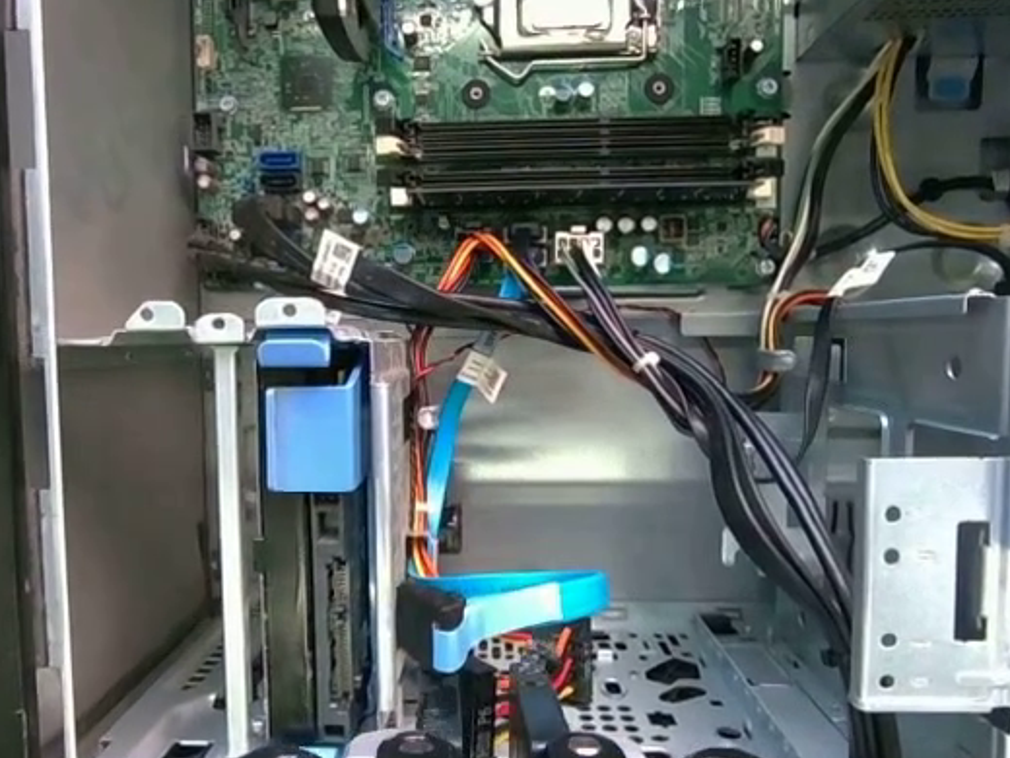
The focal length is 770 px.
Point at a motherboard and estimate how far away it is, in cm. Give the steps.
Location: (548, 82)
Endpoints: (197, 103), (783, 103)
Span in the image = 783 - 197 = 586 px
Physical span ≈ 24.4 cm
Depth = focal length * physical span / span in the image = 770 * 24.4 / 586 = 32.1 cm
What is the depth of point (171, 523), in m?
0.307
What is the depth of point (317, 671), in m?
0.199
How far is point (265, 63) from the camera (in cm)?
32.4
